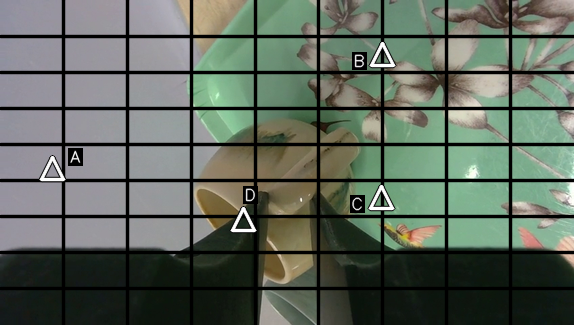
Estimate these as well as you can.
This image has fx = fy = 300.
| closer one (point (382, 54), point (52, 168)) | Point (382, 54). |
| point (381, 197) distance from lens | 0.216 m. |
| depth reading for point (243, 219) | 0.103 m. |
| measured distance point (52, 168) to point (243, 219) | 0.196 m. |
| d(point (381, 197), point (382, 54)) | 0.107 m. |
